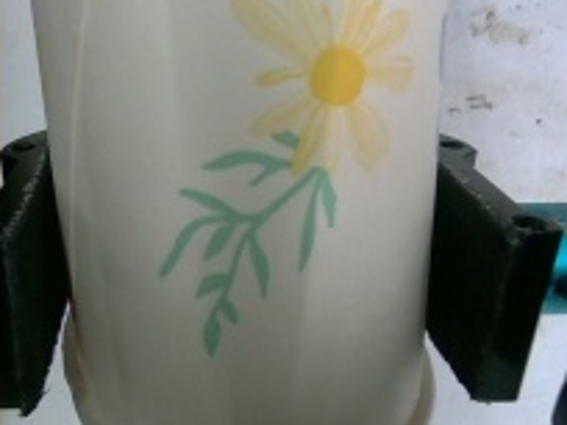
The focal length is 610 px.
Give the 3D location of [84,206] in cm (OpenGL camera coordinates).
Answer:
(-2.7, 0.1, -7.9)

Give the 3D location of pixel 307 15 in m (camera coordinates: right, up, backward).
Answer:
(0.002, 0.022, -0.070)

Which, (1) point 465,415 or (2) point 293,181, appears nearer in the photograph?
(2) point 293,181

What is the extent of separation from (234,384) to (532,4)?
20.6 centimetres

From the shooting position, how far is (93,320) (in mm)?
85

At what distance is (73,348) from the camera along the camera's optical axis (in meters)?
0.093

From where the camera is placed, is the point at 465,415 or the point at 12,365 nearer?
the point at 12,365

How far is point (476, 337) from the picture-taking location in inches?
3.51

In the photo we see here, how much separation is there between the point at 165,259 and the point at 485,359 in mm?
46

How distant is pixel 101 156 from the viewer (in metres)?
0.075

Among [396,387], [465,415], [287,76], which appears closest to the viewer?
[287,76]

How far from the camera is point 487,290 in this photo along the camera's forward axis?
8.5 centimetres

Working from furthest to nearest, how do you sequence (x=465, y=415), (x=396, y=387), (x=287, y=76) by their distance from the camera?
(x=465, y=415)
(x=396, y=387)
(x=287, y=76)

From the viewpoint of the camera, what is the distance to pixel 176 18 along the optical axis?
2.66 inches

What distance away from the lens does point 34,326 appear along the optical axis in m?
0.081

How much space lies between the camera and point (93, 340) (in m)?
0.086

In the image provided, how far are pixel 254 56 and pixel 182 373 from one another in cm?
4.2

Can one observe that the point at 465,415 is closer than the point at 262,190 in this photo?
No

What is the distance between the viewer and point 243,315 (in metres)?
0.078

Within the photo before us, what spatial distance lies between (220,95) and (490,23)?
0.609ft

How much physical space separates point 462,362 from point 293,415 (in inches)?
1.09

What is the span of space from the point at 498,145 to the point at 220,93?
6.54 inches

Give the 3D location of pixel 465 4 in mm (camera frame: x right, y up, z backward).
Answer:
(64, 75, -229)
